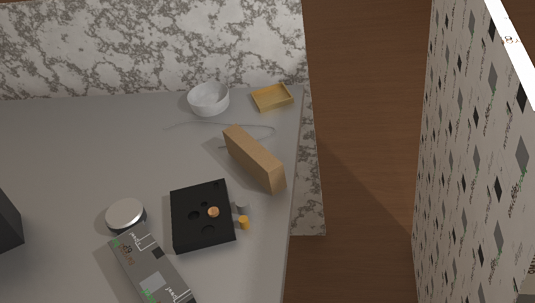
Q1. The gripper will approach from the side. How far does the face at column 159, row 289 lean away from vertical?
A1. about 90 degrees

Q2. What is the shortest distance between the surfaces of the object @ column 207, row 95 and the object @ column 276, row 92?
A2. about 5.8 cm

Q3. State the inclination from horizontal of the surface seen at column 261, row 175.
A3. about 90 degrees

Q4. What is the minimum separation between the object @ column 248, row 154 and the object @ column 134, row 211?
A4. about 23.7 cm

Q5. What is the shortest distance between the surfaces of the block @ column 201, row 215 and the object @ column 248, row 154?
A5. about 6.0 cm

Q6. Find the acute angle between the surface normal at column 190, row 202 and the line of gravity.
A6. about 0 degrees

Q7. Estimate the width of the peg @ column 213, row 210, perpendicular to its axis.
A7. about 2.3 cm

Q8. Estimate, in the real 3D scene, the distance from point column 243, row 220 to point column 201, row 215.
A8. about 9.1 cm

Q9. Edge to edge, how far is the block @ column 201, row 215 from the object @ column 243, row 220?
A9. about 1.3 cm

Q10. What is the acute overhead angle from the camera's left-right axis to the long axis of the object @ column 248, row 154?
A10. about 55 degrees

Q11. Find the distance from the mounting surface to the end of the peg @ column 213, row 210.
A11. about 0.7 cm

